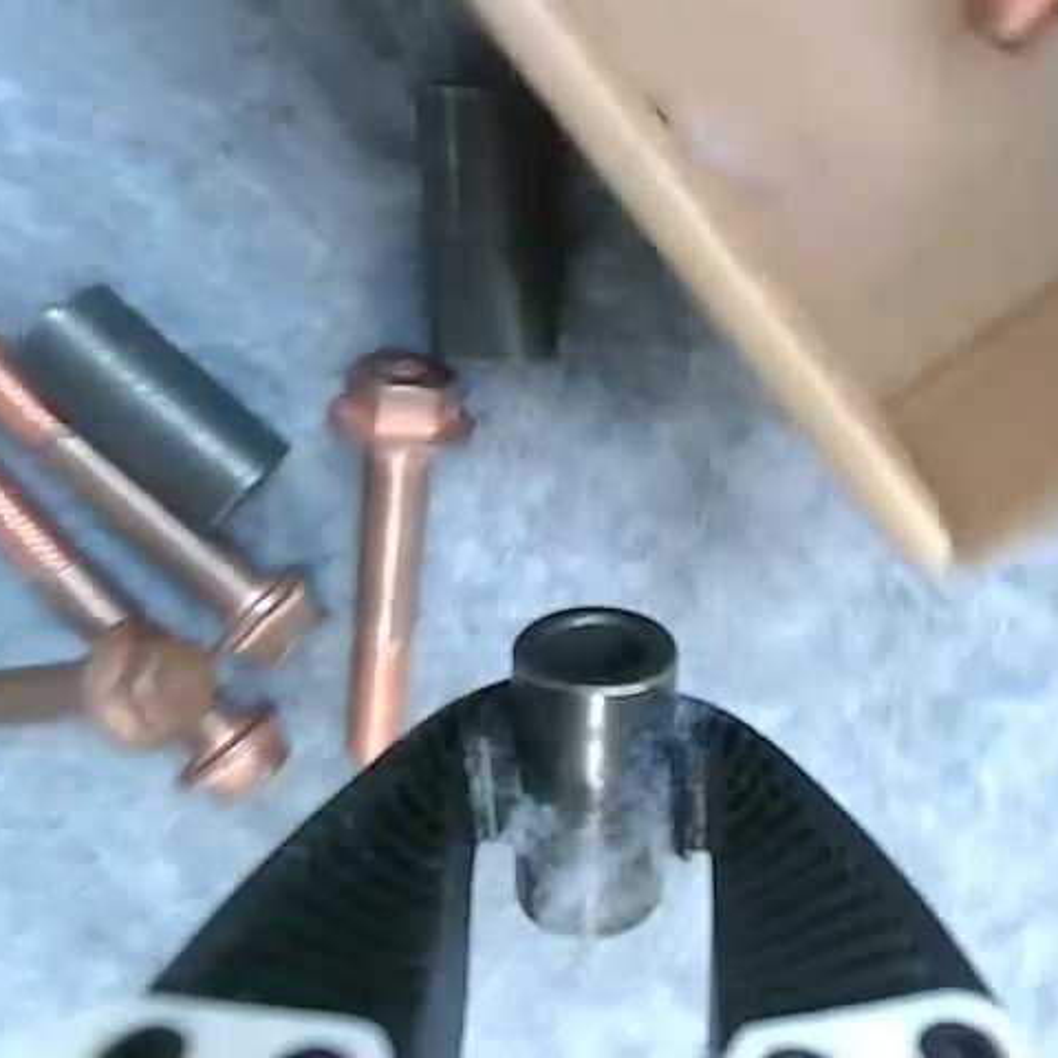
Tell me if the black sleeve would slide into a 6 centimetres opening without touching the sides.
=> Yes
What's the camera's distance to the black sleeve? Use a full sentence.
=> The black sleeve has a depth from the camera of 10.9 centimetres.
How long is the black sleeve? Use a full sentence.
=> End to end, the black sleeve spans about 3.8 centimetres.
